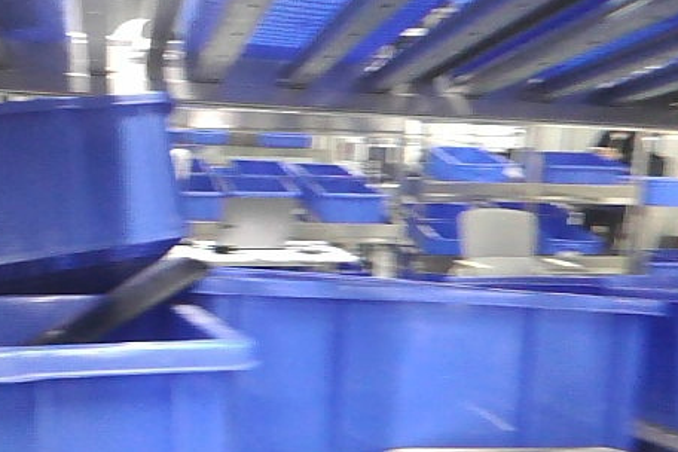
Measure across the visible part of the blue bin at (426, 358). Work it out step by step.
Actual span ≈ 15.3 cm
Edges: (424, 445), (428, 285)
Span in pixels = √((428 - 424)² + (445 - 285)²) = 160 px
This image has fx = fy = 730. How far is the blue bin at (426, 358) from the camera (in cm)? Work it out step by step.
Distance from the camera = focal length × actual span / span in pixels = 730 × 15.3 / 160 = 69.8 cm
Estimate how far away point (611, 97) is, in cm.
113.6
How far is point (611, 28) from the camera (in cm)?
88.8
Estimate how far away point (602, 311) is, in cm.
71.8
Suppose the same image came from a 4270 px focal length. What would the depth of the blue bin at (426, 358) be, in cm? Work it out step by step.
Distance from the camera = focal length × actual span / span in pixels = 4270 × 15.3 / 160 = 408.3 cm
